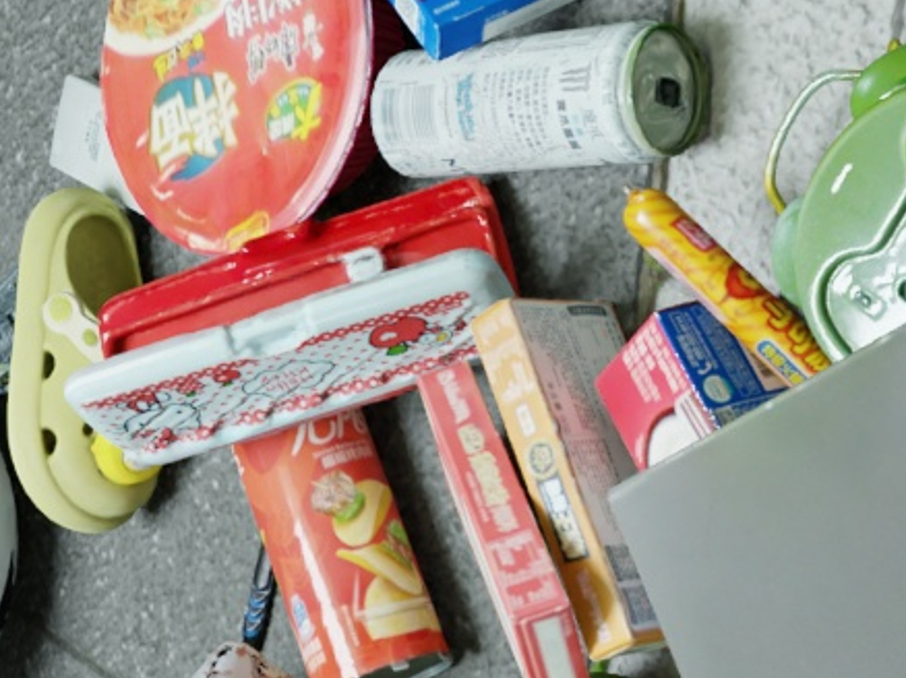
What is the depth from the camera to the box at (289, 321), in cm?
85.0
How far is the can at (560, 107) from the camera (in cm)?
82.0
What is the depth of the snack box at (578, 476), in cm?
79.4
